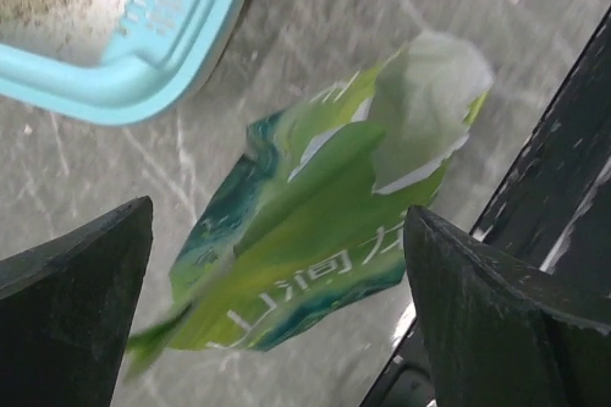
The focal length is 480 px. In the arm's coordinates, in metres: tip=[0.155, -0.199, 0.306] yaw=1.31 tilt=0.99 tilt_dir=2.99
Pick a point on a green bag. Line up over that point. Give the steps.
Green bag: at (296, 237)
Going straight down, the gripper lands at: (306, 209)
Error right in the picture ≈ -0.008 m
Error up in the picture ≈ -0.014 m
Picture right, in the arm's axes = (cos(yaw), sin(yaw)) = (cos(1.31), sin(1.31)) = (0.258, 0.966)
Picture up, in the arm's axes = (-sin(yaw), cos(yaw)) = (-0.966, 0.258)
Move = error right × picture right + error up × picture up = -0.008 × (0.258, 0.966) + (-0.014) × (-0.966, 0.258) = (0.011, -0.011) m
New position = tip + move = (0.155, -0.199) + (0.011, -0.011) = (0.166, -0.210) m
Length of the move = √(0.011² + (-0.011)²) = 0.016 m
Lined up already (within 0.02 m)? 0.016 < 0.02, so yes
